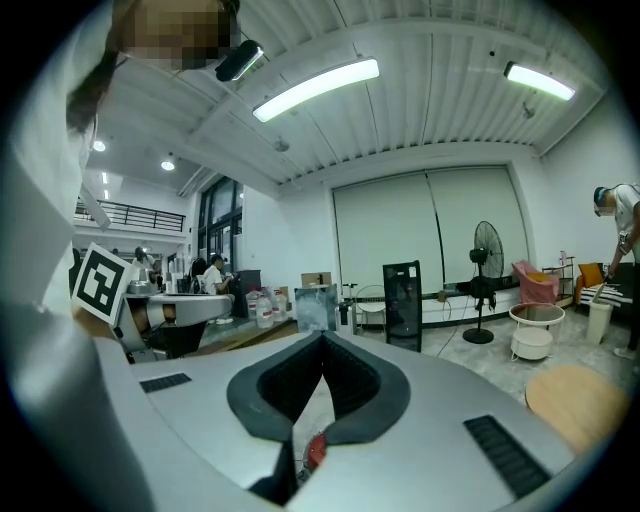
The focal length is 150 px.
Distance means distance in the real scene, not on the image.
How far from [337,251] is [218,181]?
6.131 metres

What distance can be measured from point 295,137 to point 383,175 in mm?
1713

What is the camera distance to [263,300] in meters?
2.363

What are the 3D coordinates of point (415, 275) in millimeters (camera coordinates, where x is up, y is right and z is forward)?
(-185, 971, 1438)

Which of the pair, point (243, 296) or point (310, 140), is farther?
point (243, 296)

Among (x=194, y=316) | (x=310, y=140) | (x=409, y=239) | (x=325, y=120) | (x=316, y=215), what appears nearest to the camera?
(x=194, y=316)

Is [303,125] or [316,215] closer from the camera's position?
[303,125]

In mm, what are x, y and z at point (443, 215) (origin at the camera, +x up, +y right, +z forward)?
(731, 2069, 2142)

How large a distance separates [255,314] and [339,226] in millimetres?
2253

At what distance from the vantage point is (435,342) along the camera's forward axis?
1549 mm

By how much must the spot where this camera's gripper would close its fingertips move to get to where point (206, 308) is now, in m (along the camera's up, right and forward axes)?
(-0.006, -0.129, 0.039)

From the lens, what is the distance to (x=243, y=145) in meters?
1.839

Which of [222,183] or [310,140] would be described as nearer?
[310,140]

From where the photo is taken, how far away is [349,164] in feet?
8.308

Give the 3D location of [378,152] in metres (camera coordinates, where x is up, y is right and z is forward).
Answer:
(1.896, 0.992, 2.296)

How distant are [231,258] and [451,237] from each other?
5537 mm

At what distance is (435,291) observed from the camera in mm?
2188

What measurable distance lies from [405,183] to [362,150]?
982 mm

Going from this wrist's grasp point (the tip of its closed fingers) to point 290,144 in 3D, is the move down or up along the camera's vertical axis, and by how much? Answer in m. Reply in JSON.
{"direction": "up", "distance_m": 1.839}

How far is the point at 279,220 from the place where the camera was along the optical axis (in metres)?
3.210

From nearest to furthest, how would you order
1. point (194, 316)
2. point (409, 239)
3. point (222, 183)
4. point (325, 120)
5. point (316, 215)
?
point (194, 316)
point (325, 120)
point (409, 239)
point (316, 215)
point (222, 183)

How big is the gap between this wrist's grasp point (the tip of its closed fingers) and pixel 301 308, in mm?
2282

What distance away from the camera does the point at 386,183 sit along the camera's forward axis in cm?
255.0

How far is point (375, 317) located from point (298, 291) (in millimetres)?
1332

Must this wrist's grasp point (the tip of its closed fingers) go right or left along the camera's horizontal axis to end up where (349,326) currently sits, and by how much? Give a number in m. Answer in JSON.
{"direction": "right", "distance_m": 0.360}

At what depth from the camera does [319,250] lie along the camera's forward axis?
110.88 inches

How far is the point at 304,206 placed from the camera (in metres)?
2.979
